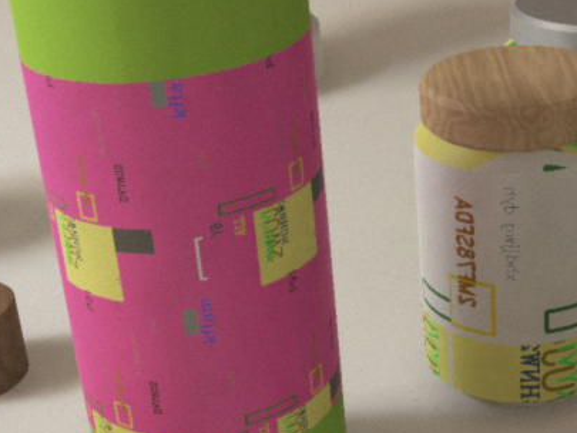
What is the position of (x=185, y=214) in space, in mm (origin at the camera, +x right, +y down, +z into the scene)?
(-25, -1, 314)

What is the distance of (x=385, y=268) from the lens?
52.2 centimetres

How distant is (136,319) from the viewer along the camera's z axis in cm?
32.9

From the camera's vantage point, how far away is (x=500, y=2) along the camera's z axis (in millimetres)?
848

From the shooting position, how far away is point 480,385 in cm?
41.9

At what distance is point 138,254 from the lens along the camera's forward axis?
32.0 cm

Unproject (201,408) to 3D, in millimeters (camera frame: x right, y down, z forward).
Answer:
(-23, 51, 338)

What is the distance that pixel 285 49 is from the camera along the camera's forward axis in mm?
312

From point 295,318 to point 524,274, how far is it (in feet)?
0.301

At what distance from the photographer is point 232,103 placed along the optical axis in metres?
0.306

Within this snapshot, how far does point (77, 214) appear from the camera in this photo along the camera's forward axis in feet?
1.061

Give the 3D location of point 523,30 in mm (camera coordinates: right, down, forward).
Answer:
(91, -72, 484)

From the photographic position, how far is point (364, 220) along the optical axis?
0.565 m
